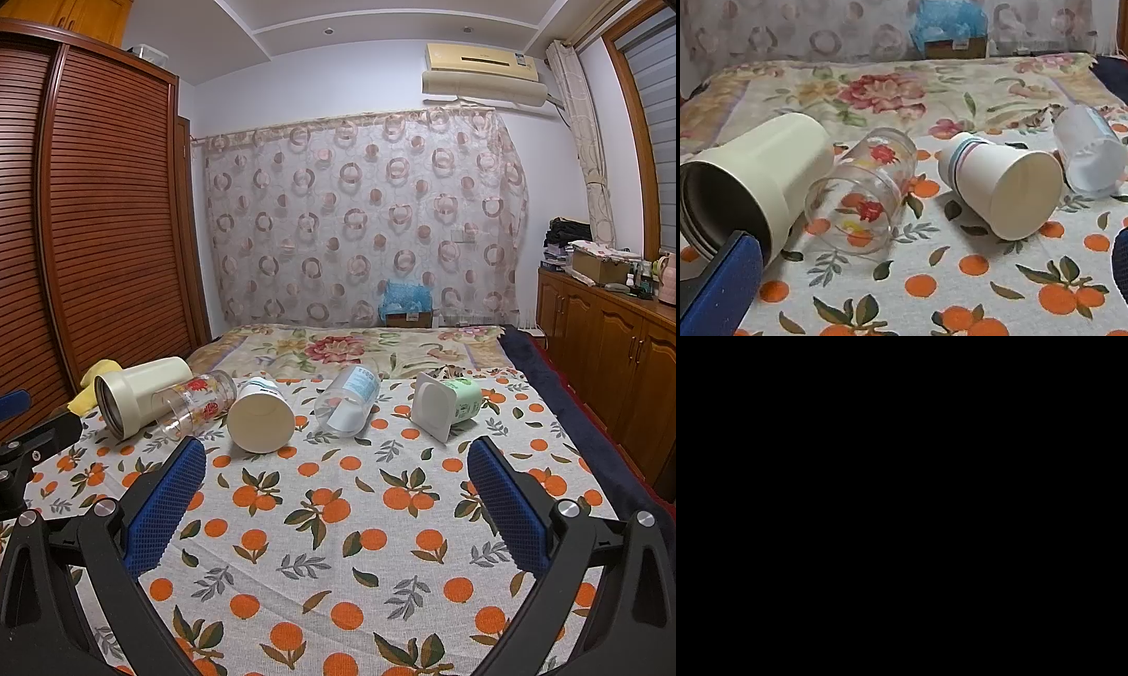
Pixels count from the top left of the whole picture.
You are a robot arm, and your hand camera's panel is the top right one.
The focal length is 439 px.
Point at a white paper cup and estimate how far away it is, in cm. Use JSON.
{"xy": [1003, 184], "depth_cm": 29.6}
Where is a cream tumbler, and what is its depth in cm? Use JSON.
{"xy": [755, 180], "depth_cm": 26.2}
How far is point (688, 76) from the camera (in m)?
2.15
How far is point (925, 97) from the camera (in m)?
1.30
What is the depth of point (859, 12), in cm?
217.6
